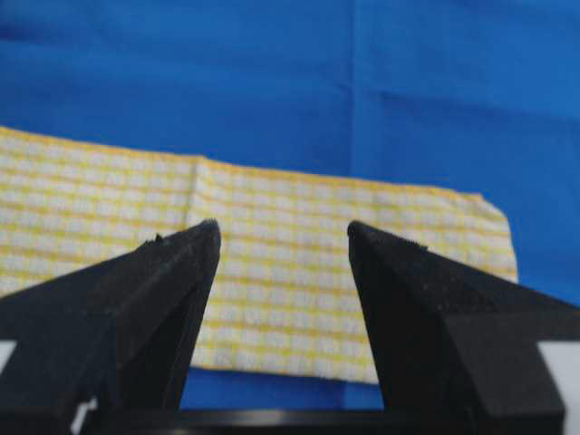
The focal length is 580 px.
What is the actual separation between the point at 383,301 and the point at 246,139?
276mm

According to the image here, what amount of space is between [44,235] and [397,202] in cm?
21.5

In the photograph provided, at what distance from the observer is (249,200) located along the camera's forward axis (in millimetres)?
358

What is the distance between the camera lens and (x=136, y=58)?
1.357ft

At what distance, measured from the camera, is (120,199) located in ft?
1.133

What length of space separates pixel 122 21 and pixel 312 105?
0.158m

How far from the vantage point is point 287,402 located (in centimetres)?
29.6

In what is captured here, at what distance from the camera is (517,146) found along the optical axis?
0.418 metres

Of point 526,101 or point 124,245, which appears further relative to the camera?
point 526,101

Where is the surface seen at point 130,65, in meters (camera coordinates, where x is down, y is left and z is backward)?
(-0.105, 0.106, -0.409)

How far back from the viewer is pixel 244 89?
412 mm

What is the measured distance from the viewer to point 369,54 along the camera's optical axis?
1.478 ft

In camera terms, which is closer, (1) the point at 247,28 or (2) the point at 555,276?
(2) the point at 555,276

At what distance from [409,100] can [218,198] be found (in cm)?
17.1

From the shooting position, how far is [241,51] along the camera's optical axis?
43.4 cm

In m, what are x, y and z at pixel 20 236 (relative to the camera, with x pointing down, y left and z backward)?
(0.013, 0.146, -0.324)

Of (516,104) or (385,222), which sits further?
(516,104)

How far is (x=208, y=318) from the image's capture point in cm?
31.2

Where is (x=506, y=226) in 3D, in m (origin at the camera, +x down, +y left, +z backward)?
(0.008, -0.146, -0.371)

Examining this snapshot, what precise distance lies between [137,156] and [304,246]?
0.395 feet

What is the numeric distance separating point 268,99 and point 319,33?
3.39 inches
